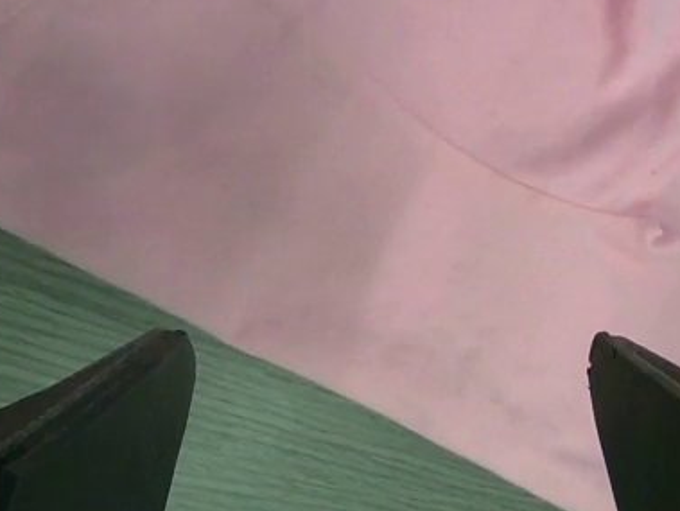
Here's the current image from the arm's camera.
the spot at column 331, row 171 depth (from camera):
0.210m.
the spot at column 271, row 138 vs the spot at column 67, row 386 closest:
The spot at column 67, row 386.
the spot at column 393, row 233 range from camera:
0.224m.
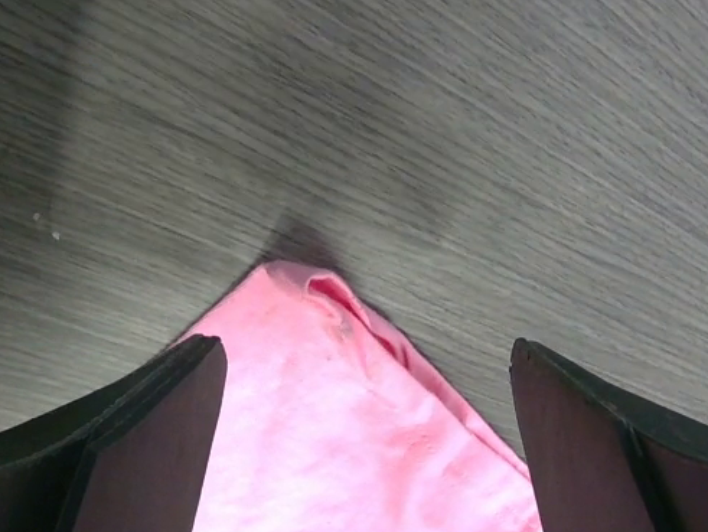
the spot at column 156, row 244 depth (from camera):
0.160m.
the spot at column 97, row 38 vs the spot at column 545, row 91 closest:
The spot at column 97, row 38.
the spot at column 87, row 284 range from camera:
0.161m.
